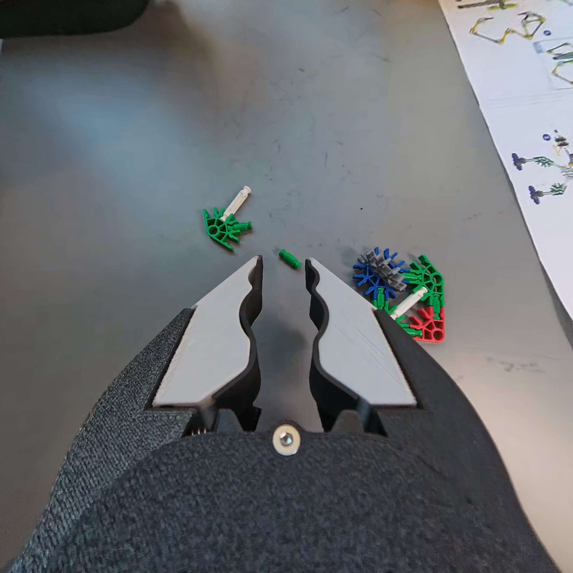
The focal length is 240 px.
Checking: how far is the spot at pixel (181,296) from my camera right now (centimetres)? Return JSON.
Answer: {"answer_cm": 16.7}
Please tell me the depth of the spot at pixel (221,75) as seen from the camera. (in centimetres) Return JSON.
Answer: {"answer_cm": 21.3}
Estimate the distance between the camera and the spot at pixel (491,419). (in centimetres) Return JSON.
Answer: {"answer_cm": 15.1}
I'd like to know which is nearer the camera: the spot at pixel (223,41) or the spot at pixel (5,554). Return JSON.
Answer: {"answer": "spot at pixel (5,554)"}
